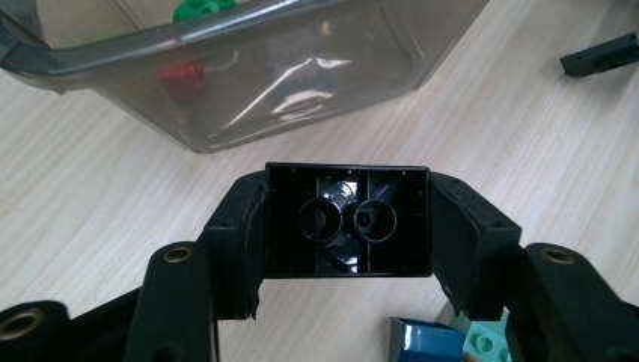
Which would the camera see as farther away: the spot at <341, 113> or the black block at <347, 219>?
spot at <341, 113>
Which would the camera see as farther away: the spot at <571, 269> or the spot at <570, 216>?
spot at <570, 216>
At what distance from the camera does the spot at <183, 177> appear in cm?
23.0
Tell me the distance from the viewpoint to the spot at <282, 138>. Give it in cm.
23.8
